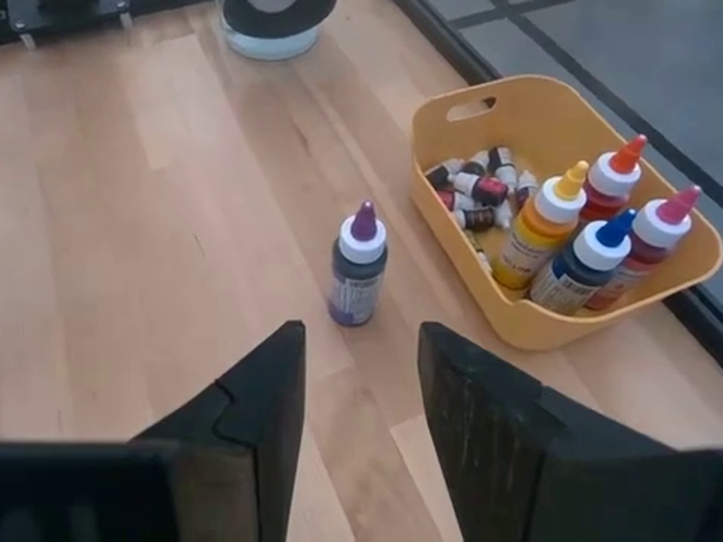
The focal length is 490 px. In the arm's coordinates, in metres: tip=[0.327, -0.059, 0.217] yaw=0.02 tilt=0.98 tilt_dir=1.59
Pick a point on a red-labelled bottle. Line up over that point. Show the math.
Red-labelled bottle: pixel (613, 173)
Going straight down, the gripper lands at: (332, 516)
Error right in the picture ≈ 0.188 m
Error up in the picture ≈ 0.188 m
Picture right, in the arm's axes = (cos(yaw), sin(yaw)) = (cos(0.02), sin(0.02)) = (1.000, 0.020)
Picture up, in the arm's axes = (-sin(yaw), cos(yaw)) = (-0.020, 1.000)
Move = error right * picture right + error up * picture up = 0.188 * (1.000, 0.020) + 0.188 * (-0.020, 1.000) = (0.184, 0.192) m
New position = tip + move = (0.327, -0.059) + (0.184, 0.192) = (0.511, 0.133) m
Distance to move = sqrt(0.184^2 + 0.192^2) = 0.266 m
Lined up before moving (within 0.02 m)? 0.266 >= 0.02, so no
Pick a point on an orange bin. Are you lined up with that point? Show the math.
Orange bin: pixel (523, 112)
Going straight down, the gripper lands at: (332, 516)
Error right in the picture ≈ 0.169 m
Error up in the picture ≈ 0.303 m
Picture right, in the arm's axes = (cos(yaw), sin(yaw)) = (cos(0.02), sin(0.02)) = (1.000, 0.020)
Picture up, in the arm's axes = (-sin(yaw), cos(yaw)) = (-0.020, 1.000)
Move = error right * picture right + error up * picture up = 0.169 * (1.000, 0.020) + 0.303 * (-0.020, 1.000) = (0.163, 0.306) m
New position = tip + move = (0.327, -0.059) + (0.163, 0.306) = (0.490, 0.247) m
Distance to move = sqrt(0.163^2 + 0.306^2) = 0.347 m
Lined up (within 0.02 m)? 0.347 >= 0.02, so no
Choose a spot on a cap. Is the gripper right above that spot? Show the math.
Cap: pixel (561, 197)
Going straight down, the gripper lands at: (332, 516)
Error right in the picture ≈ 0.144 m
Error up in the picture ≈ 0.165 m
Picture right, in the arm's axes = (cos(yaw), sin(yaw)) = (cos(0.02), sin(0.02)) = (1.000, 0.020)
Picture up, in the arm's axes = (-sin(yaw), cos(yaw)) = (-0.020, 1.000)
Move = error right * picture right + error up * picture up = 0.144 * (1.000, 0.020) + 0.165 * (-0.020, 1.000) = (0.141, 0.168) m
New position = tip + move = (0.327, -0.059) + (0.141, 0.168) = (0.468, 0.109) m
Distance to move = sqrt(0.141^2 + 0.168^2) = 0.219 m
Lined up (within 0.02 m)? 0.219 >= 0.02, so no
